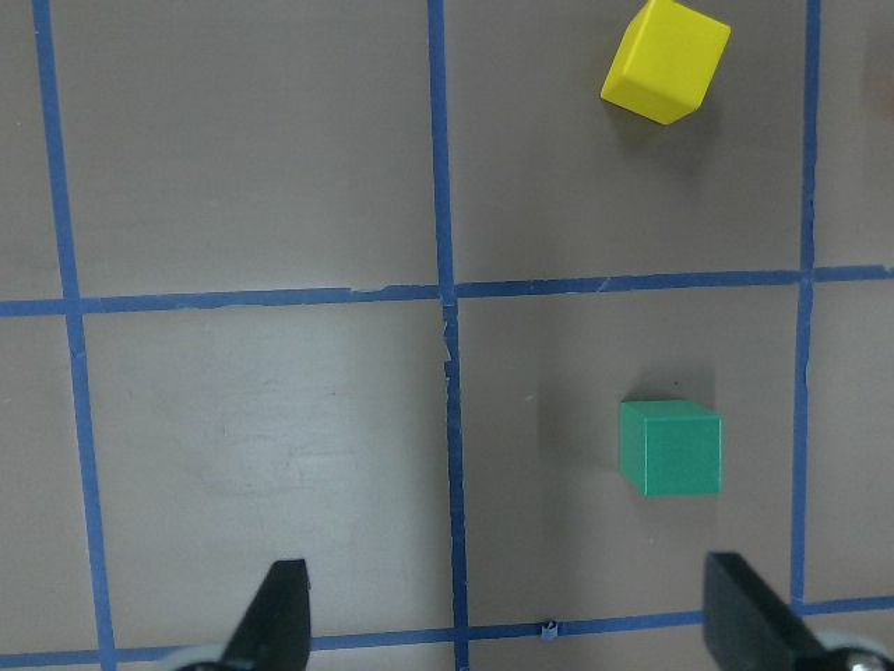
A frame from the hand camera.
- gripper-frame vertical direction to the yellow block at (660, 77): up
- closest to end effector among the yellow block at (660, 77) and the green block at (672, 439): the green block
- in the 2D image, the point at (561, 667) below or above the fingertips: below
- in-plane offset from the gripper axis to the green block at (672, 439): right 119 mm, then down 29 mm
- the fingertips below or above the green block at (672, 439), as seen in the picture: below
